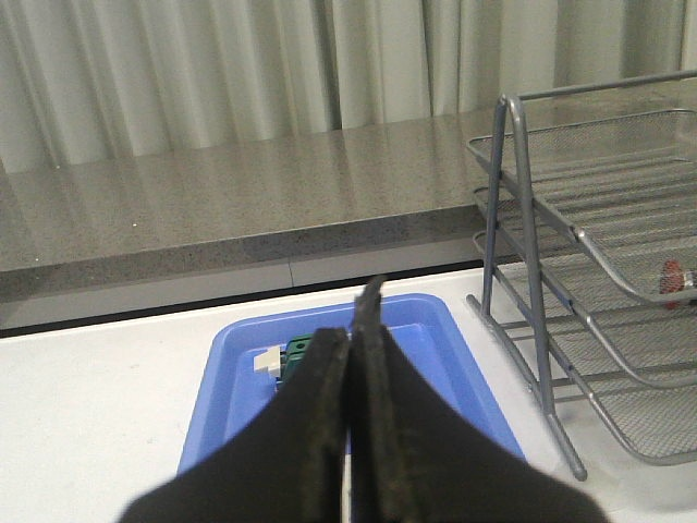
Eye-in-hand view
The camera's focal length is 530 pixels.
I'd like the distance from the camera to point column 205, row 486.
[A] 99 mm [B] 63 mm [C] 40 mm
B
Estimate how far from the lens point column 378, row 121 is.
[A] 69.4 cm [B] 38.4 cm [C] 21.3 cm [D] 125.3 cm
D
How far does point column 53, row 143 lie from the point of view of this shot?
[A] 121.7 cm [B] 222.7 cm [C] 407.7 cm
A
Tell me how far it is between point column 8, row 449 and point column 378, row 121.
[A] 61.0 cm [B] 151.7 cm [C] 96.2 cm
C
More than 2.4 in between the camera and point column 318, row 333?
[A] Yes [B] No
A
